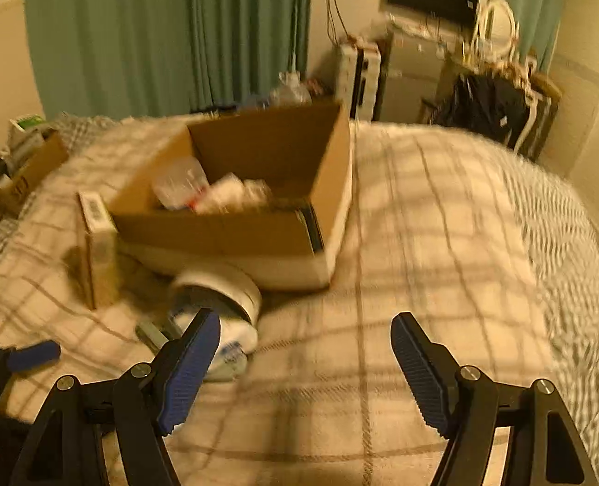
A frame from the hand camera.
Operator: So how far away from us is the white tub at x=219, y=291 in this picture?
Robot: roughly 213 mm
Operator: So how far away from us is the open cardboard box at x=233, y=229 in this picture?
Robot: roughly 204 mm
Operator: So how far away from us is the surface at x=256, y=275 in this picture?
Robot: roughly 239 mm
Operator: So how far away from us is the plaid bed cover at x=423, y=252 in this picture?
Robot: roughly 243 mm
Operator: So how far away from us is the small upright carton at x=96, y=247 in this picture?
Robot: roughly 206 mm
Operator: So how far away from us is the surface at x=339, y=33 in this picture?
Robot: roughly 1719 mm
